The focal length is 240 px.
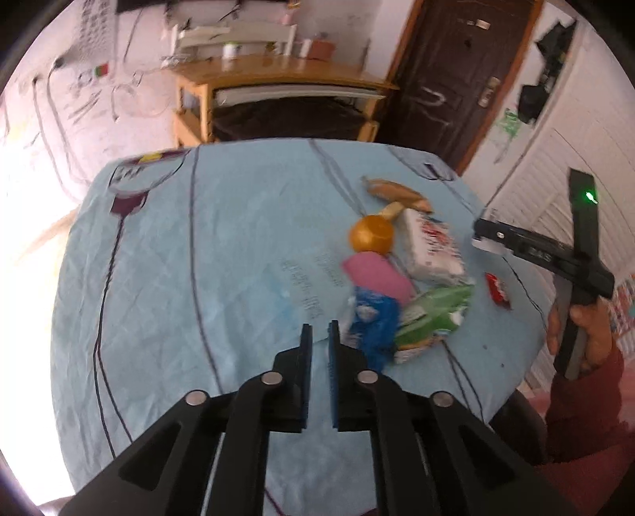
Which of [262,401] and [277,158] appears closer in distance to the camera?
[262,401]

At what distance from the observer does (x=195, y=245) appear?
182mm

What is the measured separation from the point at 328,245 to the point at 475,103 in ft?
5.936

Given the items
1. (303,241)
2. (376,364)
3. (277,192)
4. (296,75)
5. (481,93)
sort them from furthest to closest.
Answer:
1. (481,93)
2. (296,75)
3. (277,192)
4. (303,241)
5. (376,364)

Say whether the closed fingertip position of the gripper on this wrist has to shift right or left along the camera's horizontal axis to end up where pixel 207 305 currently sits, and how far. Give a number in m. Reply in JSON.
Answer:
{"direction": "left", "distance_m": 0.077}

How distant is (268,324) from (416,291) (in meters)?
0.129

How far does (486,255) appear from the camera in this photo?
26.9 cm

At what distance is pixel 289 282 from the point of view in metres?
0.179

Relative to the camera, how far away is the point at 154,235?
6.94 inches

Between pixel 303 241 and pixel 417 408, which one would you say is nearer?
pixel 417 408

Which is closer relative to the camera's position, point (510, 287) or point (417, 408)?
point (417, 408)

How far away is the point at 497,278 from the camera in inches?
9.06

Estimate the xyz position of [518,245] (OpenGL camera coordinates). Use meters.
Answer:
(0.188, 0.024, -0.172)

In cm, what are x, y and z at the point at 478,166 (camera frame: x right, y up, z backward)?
(111.5, 73.4, -133.0)

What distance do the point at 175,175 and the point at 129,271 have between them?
12.7 cm

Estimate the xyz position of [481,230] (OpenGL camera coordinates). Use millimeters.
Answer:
(172, 43, -216)

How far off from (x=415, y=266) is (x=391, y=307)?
2.61 inches

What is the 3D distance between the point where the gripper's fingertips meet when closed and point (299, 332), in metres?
0.034

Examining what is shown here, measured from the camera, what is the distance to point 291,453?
112 millimetres

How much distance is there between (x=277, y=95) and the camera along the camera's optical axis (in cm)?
76.2

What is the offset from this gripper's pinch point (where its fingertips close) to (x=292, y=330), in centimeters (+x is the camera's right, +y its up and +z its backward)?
(-1.8, -0.6, -3.0)

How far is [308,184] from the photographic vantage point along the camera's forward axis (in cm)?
25.6

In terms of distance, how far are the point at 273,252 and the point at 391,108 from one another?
2088 millimetres

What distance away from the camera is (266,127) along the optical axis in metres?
0.898

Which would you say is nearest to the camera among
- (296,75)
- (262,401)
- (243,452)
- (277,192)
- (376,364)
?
(243,452)

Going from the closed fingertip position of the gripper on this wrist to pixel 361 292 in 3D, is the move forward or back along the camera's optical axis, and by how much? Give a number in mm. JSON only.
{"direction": "forward", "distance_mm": 31}

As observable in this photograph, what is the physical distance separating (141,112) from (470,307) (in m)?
1.563
